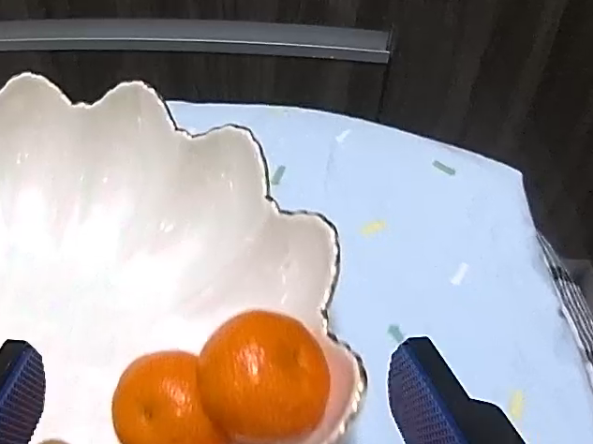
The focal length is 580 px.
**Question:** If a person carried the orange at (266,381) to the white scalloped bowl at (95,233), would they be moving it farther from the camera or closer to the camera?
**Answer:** farther

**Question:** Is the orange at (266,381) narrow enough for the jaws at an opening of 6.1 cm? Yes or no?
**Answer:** yes

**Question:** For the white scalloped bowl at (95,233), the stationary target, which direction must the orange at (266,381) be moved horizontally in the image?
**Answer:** left

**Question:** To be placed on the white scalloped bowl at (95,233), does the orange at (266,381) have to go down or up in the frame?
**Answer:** up

